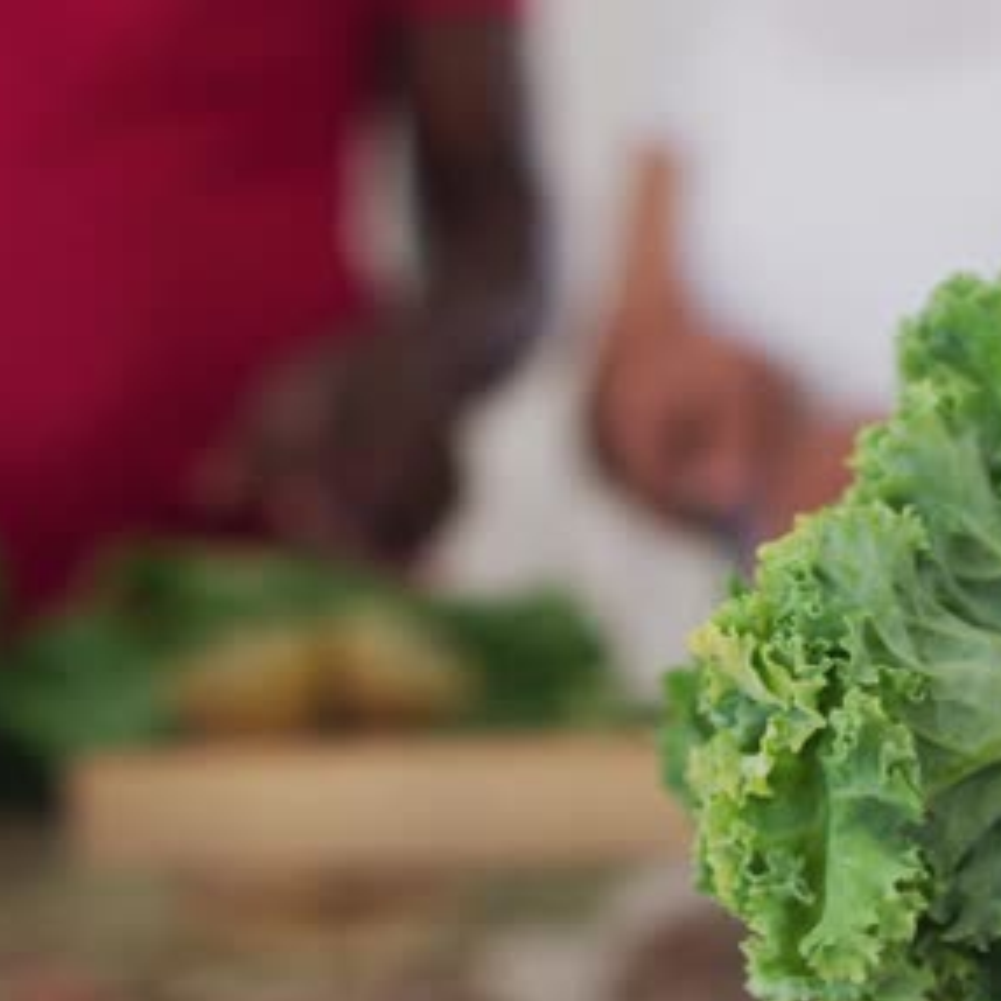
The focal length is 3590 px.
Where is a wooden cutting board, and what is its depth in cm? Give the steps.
Position in the image: (376, 803)
Edge pixels: (68, 810), (670, 803)
Apparent size = sqrt((670 - 68)^2 + (810 - 803)^2) = 602 px
Actual size ≈ 28.4 cm
Depth = focal length * actual size / apparent size = 3590 * 28.4 / 602 = 169.4 cm
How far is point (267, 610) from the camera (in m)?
1.84
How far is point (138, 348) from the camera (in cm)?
192.3
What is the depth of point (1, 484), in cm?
194.4
